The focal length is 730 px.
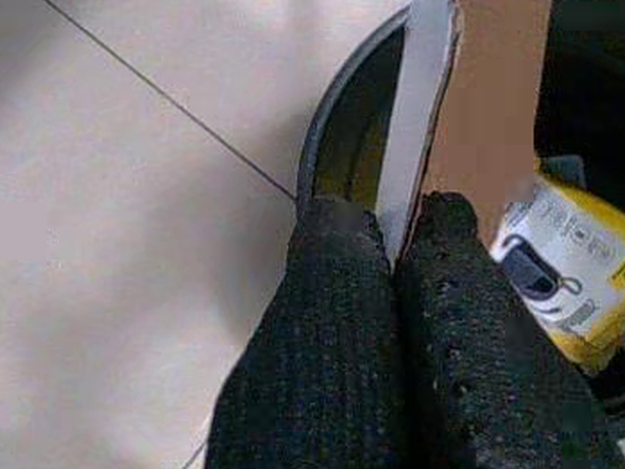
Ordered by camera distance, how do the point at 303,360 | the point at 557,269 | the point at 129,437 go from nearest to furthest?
the point at 303,360, the point at 557,269, the point at 129,437

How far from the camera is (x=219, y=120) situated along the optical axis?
71.9 centimetres

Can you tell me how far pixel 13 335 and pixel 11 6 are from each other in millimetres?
385

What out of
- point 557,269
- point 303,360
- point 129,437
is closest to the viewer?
point 303,360

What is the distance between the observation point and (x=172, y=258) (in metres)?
0.71

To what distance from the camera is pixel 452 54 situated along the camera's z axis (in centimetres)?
8.0

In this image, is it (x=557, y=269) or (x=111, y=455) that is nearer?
(x=557, y=269)

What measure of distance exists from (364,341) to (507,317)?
14mm

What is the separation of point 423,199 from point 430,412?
0.103 feet

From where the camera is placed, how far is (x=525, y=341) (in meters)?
0.07

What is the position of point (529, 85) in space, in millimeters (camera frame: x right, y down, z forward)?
(40, -28, 131)

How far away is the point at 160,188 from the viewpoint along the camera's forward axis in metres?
0.73

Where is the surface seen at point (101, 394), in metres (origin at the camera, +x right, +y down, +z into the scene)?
(-0.198, 0.149, 0.702)

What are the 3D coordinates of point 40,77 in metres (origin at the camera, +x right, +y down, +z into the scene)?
(-0.307, -0.177, 0.810)

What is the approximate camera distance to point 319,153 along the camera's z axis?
398 millimetres

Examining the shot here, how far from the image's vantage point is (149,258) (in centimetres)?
71.5

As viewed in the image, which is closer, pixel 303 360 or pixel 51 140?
pixel 303 360

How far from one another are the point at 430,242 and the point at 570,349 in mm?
419

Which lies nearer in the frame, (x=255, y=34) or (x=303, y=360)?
(x=303, y=360)

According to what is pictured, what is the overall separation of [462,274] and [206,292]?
62.7 cm

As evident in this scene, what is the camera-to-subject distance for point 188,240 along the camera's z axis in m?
0.70

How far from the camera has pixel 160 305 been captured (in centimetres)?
70.0

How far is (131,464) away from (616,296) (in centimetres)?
45.1
